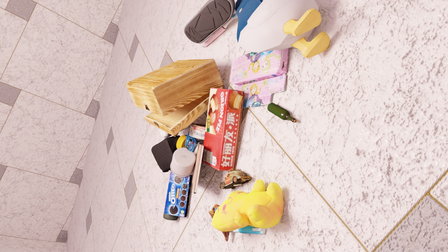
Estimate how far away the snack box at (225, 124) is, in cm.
96.5
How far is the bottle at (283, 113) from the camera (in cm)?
79.4
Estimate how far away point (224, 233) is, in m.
0.892
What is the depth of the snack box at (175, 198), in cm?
115.3
